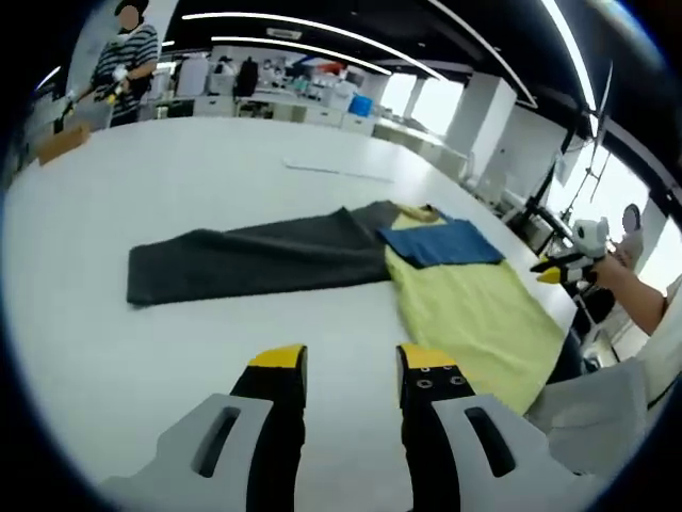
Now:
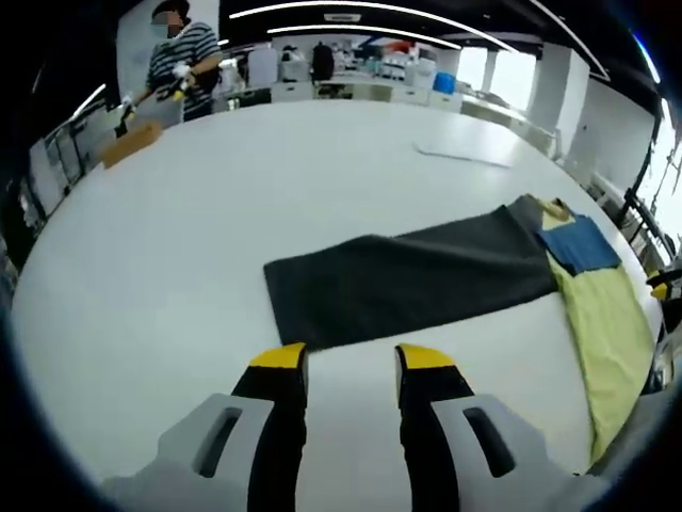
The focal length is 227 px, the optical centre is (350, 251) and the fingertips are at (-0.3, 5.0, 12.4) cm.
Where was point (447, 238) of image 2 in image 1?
[274, 233]
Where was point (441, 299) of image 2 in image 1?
[249, 279]
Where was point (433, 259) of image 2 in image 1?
[251, 248]
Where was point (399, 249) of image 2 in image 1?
[224, 239]
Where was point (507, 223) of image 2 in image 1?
[344, 222]
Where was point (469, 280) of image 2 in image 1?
[281, 265]
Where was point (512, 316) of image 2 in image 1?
[322, 297]
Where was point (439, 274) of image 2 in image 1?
[254, 260]
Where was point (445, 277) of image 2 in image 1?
[259, 263]
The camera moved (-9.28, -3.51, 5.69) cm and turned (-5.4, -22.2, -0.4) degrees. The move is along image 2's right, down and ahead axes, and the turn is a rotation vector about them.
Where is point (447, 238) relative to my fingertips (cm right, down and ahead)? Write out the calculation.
In image 1: (274, 233)
Lens distortion: too large to triangulate
Depth ~ 23.0 cm
Right of the camera ~ 10.5 cm
Down from the camera ~ -1.4 cm
Offset = (right, down, depth) - fingertips = (10.5, -1.4, 23.0) - (-0.3, 5.0, 12.4) = (10.8, -6.4, 10.6) cm
Would the fingertips close on that exact spot? no
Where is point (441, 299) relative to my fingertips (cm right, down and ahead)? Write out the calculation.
In image 1: (249, 279)
Lens distortion: too large to triangulate
Depth ~ 17.9 cm
Right of the camera ~ 7.8 cm
Down from the camera ~ 4.1 cm
Offset = (right, down, depth) - fingertips = (7.8, 4.1, 17.9) - (-0.3, 5.0, 12.4) = (8.1, -0.9, 5.5) cm
Would the fingertips close on that exact spot? no
